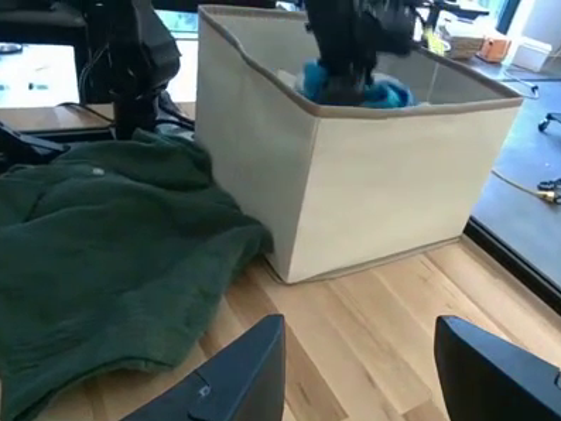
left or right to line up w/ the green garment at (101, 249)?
left
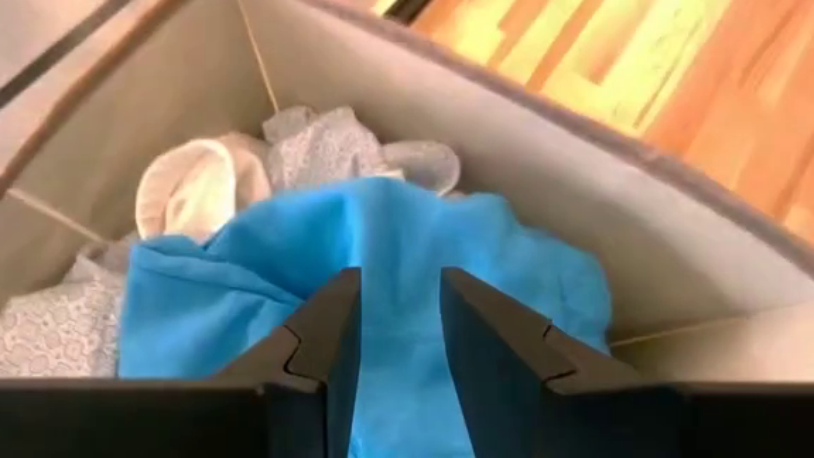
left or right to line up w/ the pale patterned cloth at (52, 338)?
left
